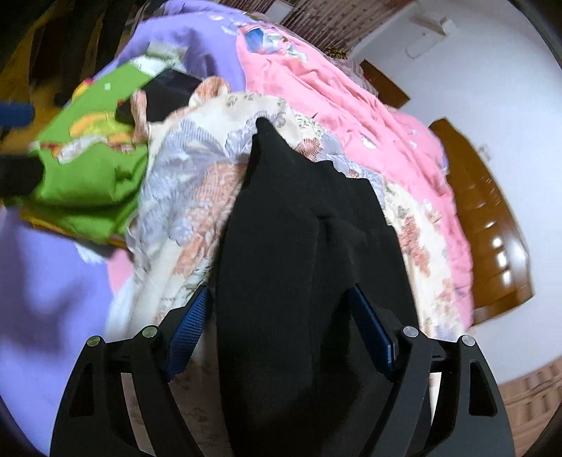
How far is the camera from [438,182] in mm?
1022

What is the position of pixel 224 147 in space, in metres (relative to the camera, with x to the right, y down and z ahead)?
(-0.044, -0.065, 0.151)

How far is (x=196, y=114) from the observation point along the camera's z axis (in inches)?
6.33

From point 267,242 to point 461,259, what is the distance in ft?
4.324

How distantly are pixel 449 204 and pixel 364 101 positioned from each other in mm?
847

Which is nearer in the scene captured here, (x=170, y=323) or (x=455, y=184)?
(x=170, y=323)

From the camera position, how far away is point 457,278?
0.772m

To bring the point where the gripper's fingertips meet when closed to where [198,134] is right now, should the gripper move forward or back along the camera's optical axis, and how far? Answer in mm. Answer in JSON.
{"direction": "forward", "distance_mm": 21}

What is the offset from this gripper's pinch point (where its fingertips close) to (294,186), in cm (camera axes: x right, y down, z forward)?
(0.6, -6.6, 0.6)

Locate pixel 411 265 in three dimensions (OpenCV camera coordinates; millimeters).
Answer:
(177, 44, 260)

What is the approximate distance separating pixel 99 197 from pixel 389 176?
22.24 inches

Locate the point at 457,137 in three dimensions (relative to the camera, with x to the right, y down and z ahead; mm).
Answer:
(1616, -887, 1371)

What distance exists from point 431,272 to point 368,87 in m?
2.864

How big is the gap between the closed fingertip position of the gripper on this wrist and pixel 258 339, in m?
0.043

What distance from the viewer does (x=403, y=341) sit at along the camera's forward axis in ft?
0.213

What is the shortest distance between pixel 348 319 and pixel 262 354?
0.053 meters

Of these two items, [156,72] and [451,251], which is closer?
[156,72]

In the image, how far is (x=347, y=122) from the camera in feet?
1.488

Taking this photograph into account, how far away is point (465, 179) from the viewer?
1.258 metres

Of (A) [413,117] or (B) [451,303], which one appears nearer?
(B) [451,303]

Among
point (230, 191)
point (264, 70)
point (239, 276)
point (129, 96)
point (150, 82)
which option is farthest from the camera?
point (264, 70)

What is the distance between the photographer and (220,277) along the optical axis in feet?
0.334

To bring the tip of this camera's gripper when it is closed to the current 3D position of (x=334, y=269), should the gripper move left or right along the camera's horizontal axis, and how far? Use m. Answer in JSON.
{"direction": "right", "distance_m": 0.029}

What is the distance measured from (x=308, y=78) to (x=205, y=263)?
0.587 metres

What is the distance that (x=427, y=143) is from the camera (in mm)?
1180

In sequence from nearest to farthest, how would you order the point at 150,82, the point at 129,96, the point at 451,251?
the point at 129,96
the point at 150,82
the point at 451,251

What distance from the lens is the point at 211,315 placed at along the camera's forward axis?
10.4cm
